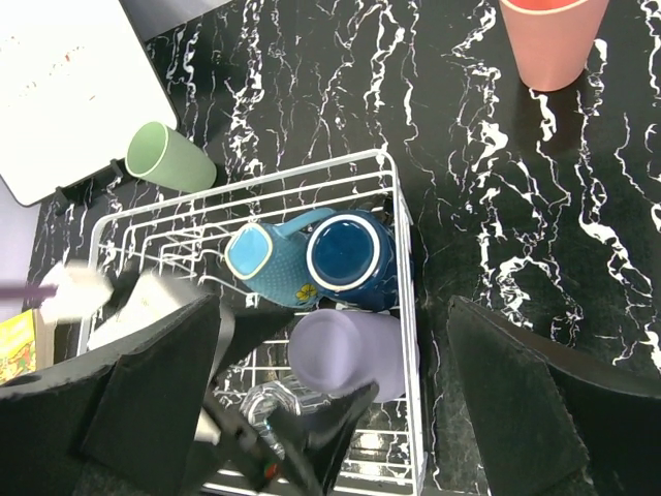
Q1. If the pink cup at (552,33) were turned to face away from the dark blue cup at (349,255), which way would it face in the image, right or left?
A1. right

Q2. Which way, right or left in the camera's view, would the dark blue cup at (349,255) move if kicked on the side turned away from the pink cup at (552,33)?
A2. right

